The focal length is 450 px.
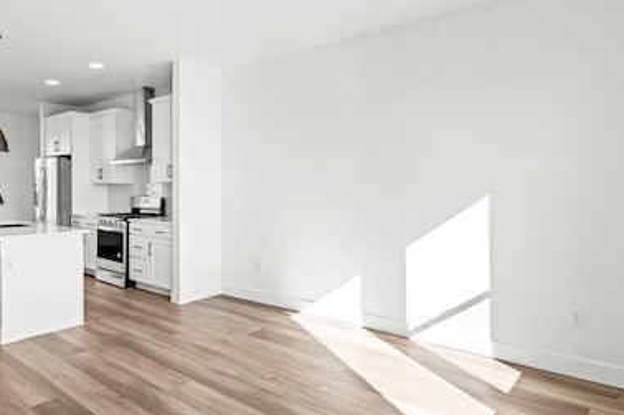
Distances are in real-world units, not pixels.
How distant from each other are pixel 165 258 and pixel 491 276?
3301 millimetres

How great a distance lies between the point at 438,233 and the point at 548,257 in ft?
2.45

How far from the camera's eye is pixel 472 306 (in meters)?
3.72

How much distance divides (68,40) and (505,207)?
4.02 m

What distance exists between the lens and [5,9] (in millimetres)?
3053

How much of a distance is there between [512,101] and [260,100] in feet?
8.15

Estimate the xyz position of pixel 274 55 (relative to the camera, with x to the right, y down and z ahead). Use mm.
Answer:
(-420, -1622, 4687)

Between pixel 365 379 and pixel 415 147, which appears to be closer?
pixel 365 379

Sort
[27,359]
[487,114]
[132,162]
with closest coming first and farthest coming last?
[27,359], [487,114], [132,162]

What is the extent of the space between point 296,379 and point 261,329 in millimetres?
1041

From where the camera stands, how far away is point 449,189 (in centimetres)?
379

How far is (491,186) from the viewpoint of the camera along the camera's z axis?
3.62m

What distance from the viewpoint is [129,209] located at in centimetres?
662

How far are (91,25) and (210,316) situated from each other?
290 cm

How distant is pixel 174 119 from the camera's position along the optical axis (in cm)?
477

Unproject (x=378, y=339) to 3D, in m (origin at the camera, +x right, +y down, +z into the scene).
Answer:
(0.52, 1.10, 3.95)

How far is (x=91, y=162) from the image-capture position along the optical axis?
20.4 ft

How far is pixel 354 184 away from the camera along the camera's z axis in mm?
4272

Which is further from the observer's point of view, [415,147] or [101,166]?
[101,166]

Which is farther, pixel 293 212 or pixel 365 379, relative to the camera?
pixel 293 212

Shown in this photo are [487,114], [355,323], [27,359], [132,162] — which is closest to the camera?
[27,359]

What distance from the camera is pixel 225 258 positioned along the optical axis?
529 cm

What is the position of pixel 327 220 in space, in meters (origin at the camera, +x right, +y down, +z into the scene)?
(0.12, 0.12, 4.45)
